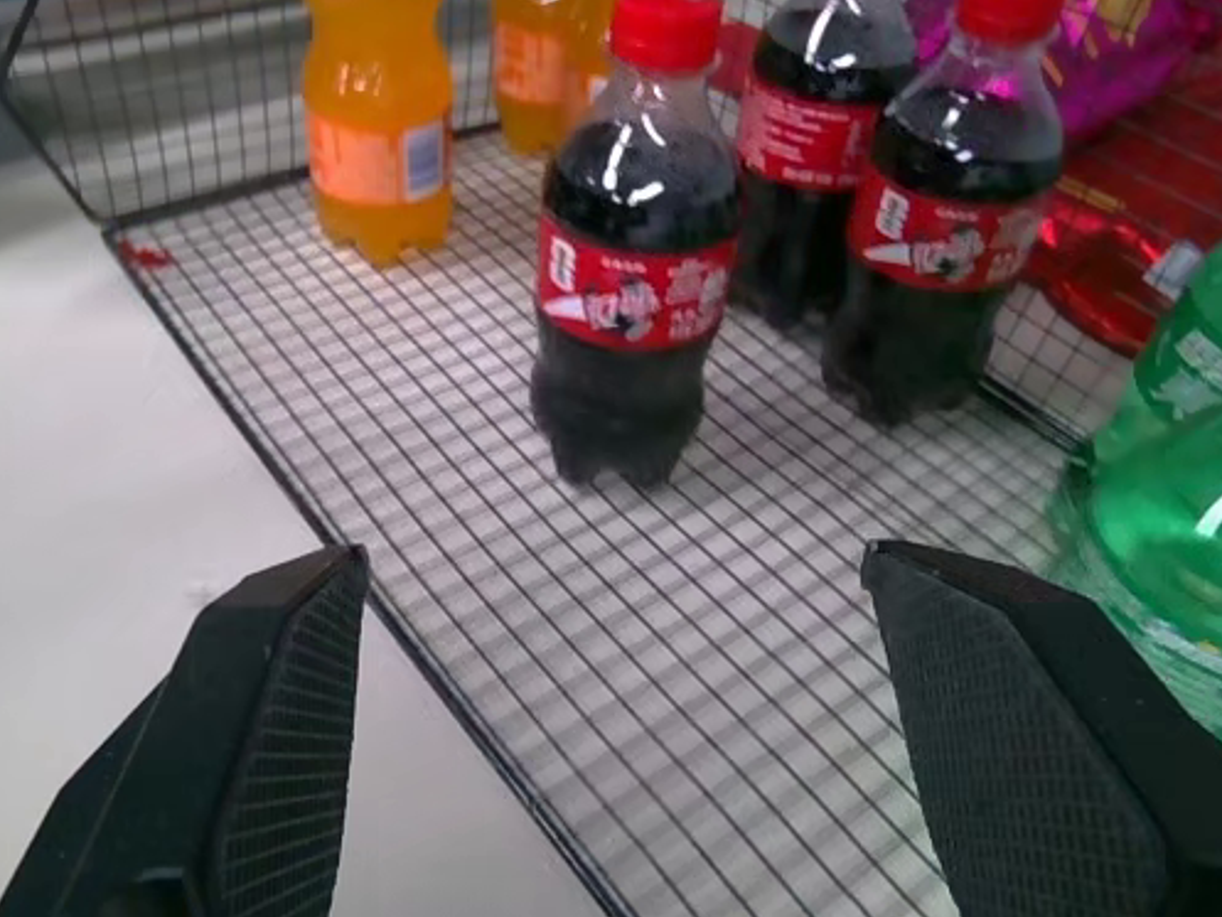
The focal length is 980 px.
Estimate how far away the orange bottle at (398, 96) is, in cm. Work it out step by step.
Real span ≈ 5.9 cm
Endpoints: (307, 101), (452, 94)
Span in pixels = √((452 − 307)² + (101 − 94)²) = 145 px
Distance from the camera = focal length × real span / span in pixels = 980 × 5.9 / 145 = 39.9 cm
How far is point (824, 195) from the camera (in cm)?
36.3
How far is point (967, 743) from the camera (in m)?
0.081
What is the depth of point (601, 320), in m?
0.297
